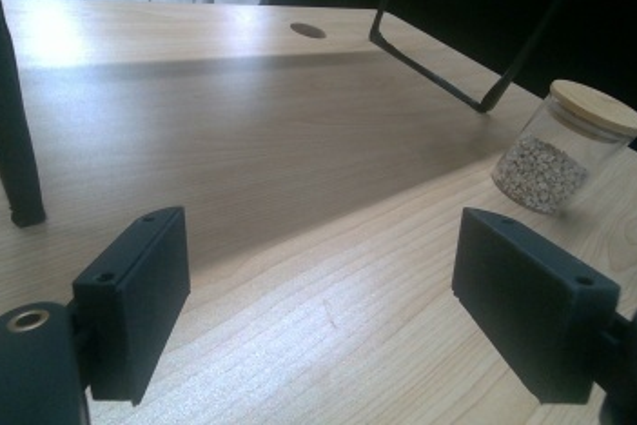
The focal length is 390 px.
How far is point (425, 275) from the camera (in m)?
0.233
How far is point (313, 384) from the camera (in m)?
0.169
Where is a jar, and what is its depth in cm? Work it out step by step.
Position in the image: (572, 148)
Endpoints: (527, 123), (600, 173)
Size in pixels = √((600 − 527)² + (173 − 123)²) = 88 px
True size ≈ 6.3 cm
Depth = focal length × true size ÷ size in pixels = 390 × 6.3 ÷ 88 = 27.9 cm
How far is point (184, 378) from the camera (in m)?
0.158
